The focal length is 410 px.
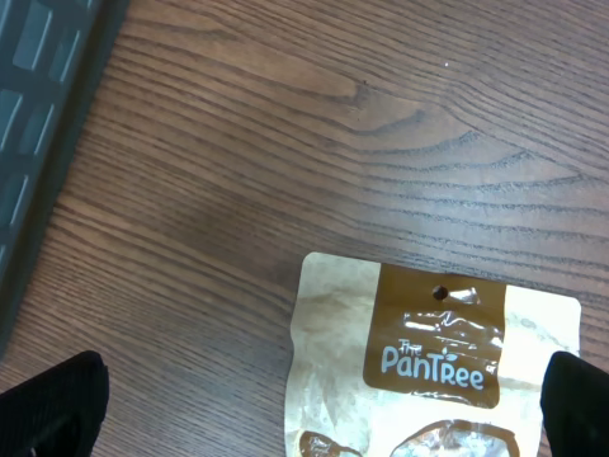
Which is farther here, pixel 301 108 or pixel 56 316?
pixel 56 316

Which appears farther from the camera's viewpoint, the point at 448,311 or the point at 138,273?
the point at 138,273

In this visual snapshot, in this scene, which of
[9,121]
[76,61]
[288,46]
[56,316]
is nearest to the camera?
[9,121]

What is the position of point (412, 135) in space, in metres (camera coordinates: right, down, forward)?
(0.060, -0.052, 0.227)

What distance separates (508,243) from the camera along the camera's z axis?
0.226 m

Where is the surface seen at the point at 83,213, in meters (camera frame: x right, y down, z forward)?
(-0.131, -0.009, 0.248)

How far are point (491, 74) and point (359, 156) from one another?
84 mm

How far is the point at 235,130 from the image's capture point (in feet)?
0.775

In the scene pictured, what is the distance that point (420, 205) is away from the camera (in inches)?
9.01

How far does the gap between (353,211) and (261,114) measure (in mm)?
75

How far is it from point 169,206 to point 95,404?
6.35 inches

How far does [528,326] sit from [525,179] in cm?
8.0

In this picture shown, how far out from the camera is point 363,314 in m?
0.224

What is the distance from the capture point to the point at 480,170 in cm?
22.5

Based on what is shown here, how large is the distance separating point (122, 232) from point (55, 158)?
0.053 m

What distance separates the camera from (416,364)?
0.695 feet

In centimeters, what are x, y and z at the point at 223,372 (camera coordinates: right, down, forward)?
(-4.8, 8.6, 24.7)

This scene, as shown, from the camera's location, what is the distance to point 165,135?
24.0 cm

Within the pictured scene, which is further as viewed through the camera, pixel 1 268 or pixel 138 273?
pixel 138 273

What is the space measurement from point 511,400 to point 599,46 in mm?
194

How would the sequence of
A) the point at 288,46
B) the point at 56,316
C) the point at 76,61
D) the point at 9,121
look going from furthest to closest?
the point at 56,316 > the point at 288,46 > the point at 76,61 > the point at 9,121

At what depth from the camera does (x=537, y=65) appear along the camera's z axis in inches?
8.58

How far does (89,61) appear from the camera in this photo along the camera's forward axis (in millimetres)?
217
